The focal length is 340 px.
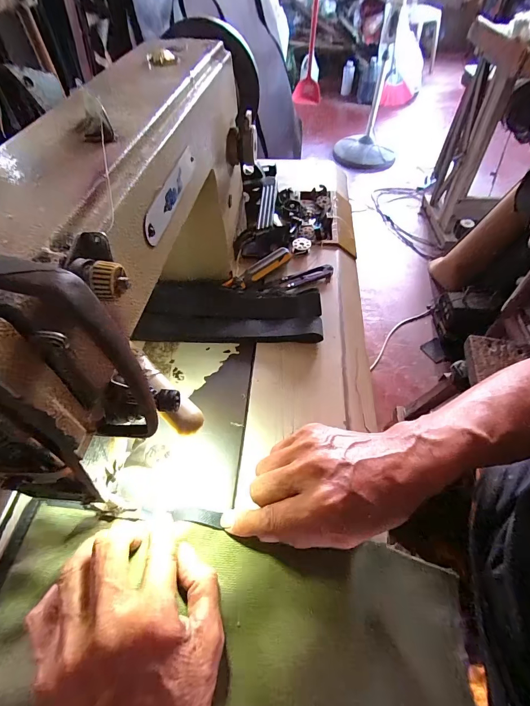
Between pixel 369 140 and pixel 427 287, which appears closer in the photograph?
pixel 427 287

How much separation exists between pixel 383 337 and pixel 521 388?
43.72 inches

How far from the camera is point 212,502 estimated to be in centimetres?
27.4

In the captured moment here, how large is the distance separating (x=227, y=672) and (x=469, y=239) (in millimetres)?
1620

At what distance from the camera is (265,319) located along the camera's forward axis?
0.386 m

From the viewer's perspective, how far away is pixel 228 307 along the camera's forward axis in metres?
0.391

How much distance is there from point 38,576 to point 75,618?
0.260 ft

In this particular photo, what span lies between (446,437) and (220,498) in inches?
7.00

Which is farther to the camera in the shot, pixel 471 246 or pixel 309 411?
pixel 471 246

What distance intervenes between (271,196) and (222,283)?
14.2 cm

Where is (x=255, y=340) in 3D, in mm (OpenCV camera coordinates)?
(-11, -14, 372)

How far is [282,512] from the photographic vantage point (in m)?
0.227

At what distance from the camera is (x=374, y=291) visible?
5.101 ft

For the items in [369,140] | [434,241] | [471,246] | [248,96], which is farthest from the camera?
[369,140]

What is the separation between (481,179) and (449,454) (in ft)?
6.786

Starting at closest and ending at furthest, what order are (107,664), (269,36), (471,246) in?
1. (107,664)
2. (269,36)
3. (471,246)

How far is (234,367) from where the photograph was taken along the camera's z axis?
0.359 m

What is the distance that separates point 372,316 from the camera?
1454 millimetres

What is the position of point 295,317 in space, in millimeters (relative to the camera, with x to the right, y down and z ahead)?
(33, -40, 379)

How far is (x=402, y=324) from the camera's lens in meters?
1.424

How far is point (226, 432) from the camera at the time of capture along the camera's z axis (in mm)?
313

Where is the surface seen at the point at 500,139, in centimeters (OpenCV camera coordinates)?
(110.2, -100.2, 158.1)

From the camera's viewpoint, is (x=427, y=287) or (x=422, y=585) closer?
(x=422, y=585)
